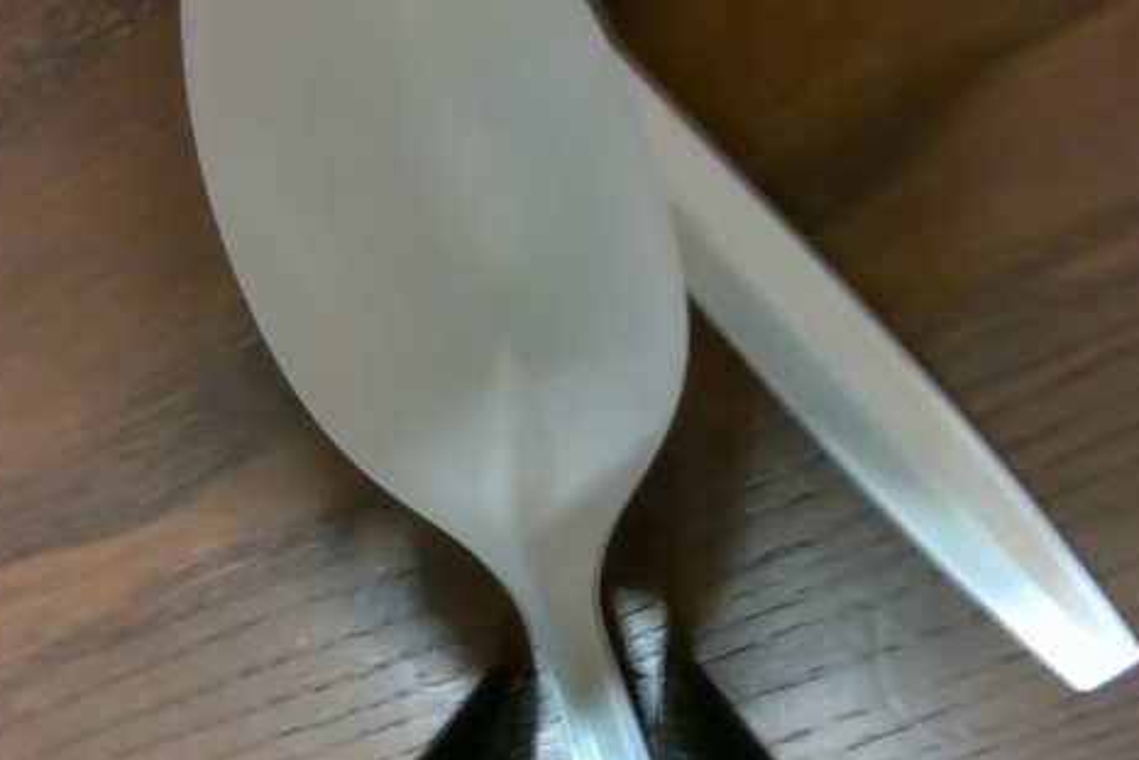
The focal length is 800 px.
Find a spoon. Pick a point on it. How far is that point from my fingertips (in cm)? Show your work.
Where the fingertips would meet: pixel (580, 727), depth ~ 9.5 cm
Spoon: pixel (433, 179), depth ~ 7.2 cm
Ahead = object depth - fingertip depth = 7.2 - 9.5 = -2.3 cm
Right of the fingertips ~ -1.3 cm
Down from the fingertips ~ -5.8 cm
Straight-line distance = sqrt(ahead**2 + right**2 + down**2) = sqrt((-2.3)**2 + (-1.3)**2 + (-5.8)**2) = 6.4 cm
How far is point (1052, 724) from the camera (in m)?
0.09
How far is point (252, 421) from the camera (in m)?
0.08
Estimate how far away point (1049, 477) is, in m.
0.08
